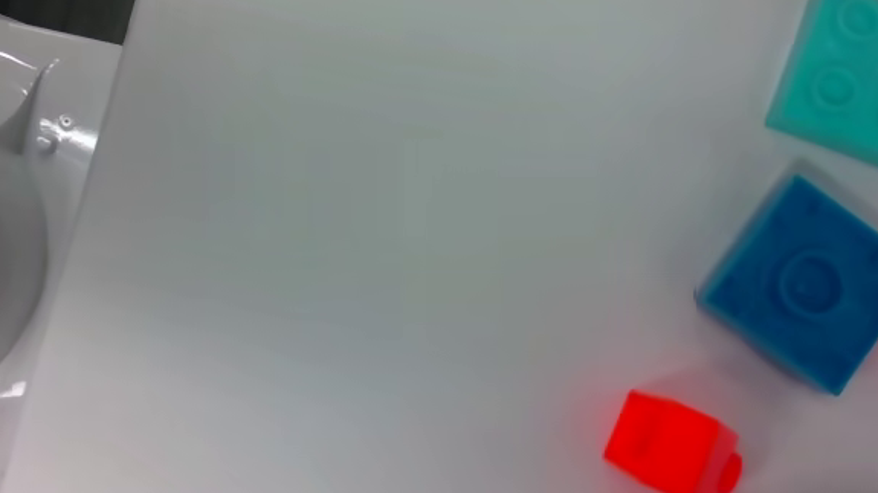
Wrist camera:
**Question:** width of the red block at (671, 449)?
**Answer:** 16 millimetres

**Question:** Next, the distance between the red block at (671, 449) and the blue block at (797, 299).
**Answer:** 46 millimetres

